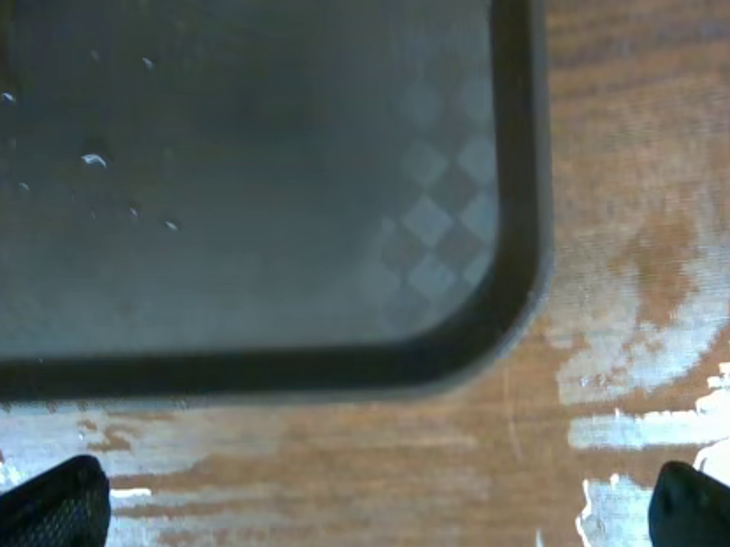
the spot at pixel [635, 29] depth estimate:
16.4 centimeters
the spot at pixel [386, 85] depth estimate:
17.6 centimeters
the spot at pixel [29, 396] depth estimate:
20.2 centimeters
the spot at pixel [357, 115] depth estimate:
17.8 centimeters
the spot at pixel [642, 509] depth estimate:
18.3 centimeters
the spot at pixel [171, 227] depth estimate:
19.2 centimeters
